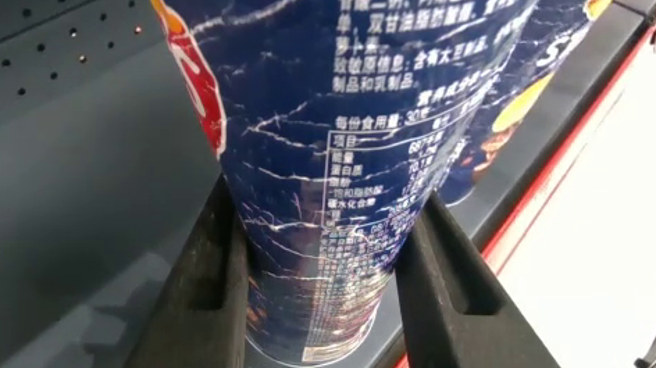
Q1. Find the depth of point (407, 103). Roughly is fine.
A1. 6 cm

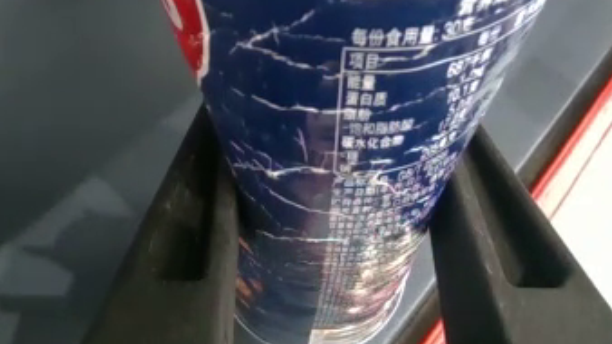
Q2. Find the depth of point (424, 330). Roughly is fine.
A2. 23 cm

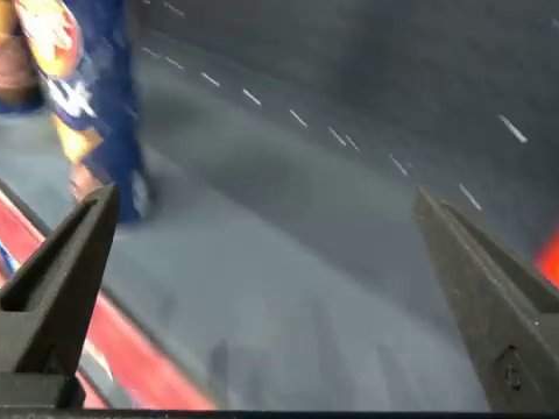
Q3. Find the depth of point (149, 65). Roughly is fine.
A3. 58 cm

